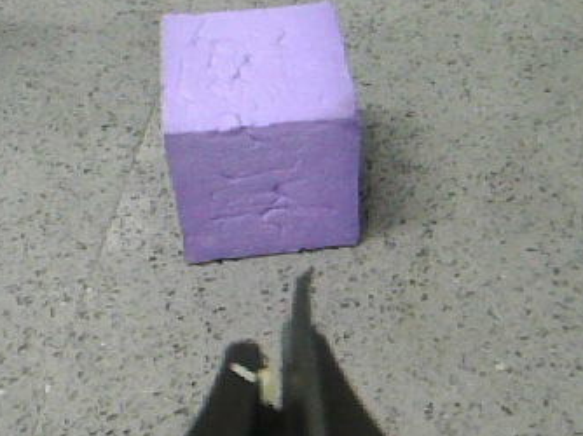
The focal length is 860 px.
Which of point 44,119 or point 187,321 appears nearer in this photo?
point 187,321

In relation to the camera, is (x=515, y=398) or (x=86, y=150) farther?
(x=86, y=150)

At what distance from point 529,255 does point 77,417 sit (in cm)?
15.0

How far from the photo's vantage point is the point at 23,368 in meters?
0.264

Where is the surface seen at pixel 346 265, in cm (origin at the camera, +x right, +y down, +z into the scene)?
(1.8, 1.6, 28.5)

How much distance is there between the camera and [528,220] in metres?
0.294

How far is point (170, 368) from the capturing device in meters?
0.262

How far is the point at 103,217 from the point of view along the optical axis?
0.999 feet

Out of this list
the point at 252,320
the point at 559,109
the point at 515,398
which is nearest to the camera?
the point at 515,398

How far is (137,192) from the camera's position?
0.312 m

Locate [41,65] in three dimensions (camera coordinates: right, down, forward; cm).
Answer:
(-10.8, -6.6, 36.6)

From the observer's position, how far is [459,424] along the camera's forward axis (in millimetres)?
246

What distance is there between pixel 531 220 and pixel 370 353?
0.077m

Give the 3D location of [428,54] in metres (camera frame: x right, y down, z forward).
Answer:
(0.057, -0.068, 0.357)

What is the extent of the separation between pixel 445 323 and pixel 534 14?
0.169 metres

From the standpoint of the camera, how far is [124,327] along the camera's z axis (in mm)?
273

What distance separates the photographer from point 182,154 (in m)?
0.251

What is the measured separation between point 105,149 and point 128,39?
0.071m

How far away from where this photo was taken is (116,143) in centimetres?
33.0

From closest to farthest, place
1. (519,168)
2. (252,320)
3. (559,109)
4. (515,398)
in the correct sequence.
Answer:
(515,398)
(252,320)
(519,168)
(559,109)

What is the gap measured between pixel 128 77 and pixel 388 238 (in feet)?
0.451

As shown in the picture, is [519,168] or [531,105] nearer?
[519,168]

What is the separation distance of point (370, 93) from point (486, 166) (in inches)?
2.29
